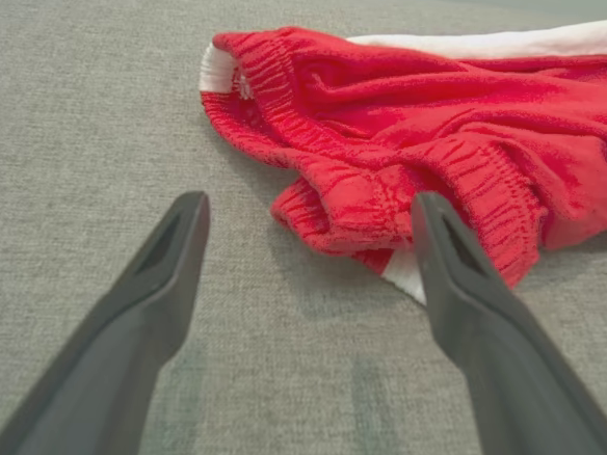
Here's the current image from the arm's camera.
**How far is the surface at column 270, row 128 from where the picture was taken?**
18.1 centimetres

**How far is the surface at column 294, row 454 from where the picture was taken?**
12.3 centimetres

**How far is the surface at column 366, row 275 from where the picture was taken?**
15.6 centimetres

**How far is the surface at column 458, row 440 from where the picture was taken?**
13.0 centimetres

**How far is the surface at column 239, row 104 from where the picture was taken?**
18.8 centimetres

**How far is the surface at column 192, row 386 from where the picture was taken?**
12.9 centimetres

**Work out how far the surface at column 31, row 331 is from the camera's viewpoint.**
13.1 centimetres

